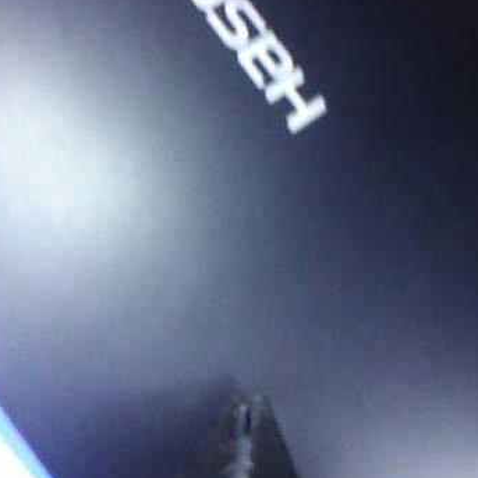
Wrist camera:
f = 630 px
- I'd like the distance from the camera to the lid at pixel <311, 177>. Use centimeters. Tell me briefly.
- 12.4 centimetres from the camera.
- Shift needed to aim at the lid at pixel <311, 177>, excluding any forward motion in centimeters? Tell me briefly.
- Roughly 0.9 centimetres to the right and 1.4 centimetres up.
